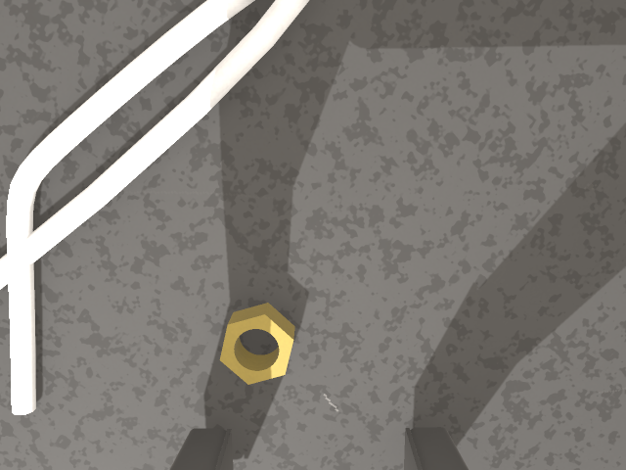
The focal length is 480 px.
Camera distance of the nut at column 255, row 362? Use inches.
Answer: The camera is separated from the nut at column 255, row 362 by 4.7 inches.
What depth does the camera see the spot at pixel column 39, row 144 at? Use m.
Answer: From the lens, the spot at pixel column 39, row 144 is about 0.110 metres away.
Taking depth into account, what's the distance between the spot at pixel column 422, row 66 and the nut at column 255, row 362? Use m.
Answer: Measured in 3D, the distance from the spot at pixel column 422, row 66 to the nut at column 255, row 362 is 0.081 metres.
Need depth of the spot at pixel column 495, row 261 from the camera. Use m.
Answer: The distance from the camera to the spot at pixel column 495, row 261 is 0.119 metres.
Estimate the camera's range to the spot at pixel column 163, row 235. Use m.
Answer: The spot at pixel column 163, row 235 lies at roughly 0.118 metres from the camera.
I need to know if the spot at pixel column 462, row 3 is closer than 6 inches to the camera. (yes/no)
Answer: Yes
